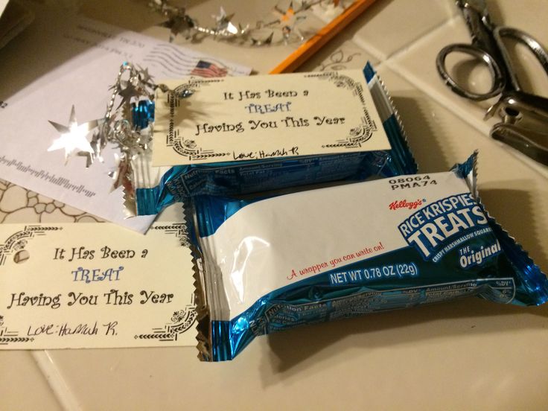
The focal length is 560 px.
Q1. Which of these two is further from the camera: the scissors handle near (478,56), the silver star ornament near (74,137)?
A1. The farther one is the scissors handle.

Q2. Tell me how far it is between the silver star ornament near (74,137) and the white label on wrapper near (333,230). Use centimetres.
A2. I'd say 10.4 centimetres.

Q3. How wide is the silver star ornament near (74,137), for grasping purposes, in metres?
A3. It measures about 0.021 metres.

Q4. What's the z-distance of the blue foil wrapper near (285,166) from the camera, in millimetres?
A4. Close to 206 millimetres.

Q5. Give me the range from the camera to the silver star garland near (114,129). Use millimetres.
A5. It's about 208 millimetres away.

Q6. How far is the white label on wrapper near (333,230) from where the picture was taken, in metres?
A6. Estimated at 0.191 metres.

